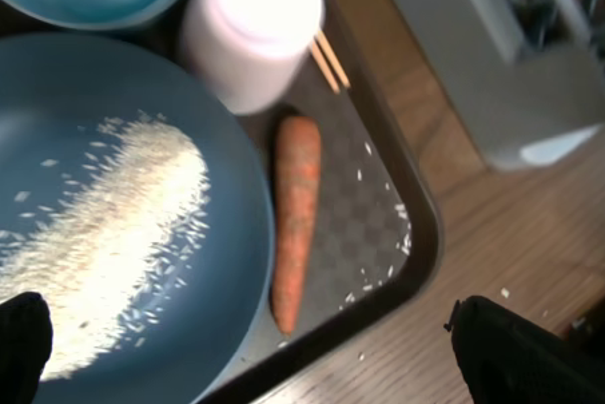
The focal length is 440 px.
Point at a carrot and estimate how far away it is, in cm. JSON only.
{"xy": [297, 145], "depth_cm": 25.1}
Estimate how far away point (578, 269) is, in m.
0.313
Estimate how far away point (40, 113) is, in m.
0.244
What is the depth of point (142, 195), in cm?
25.5
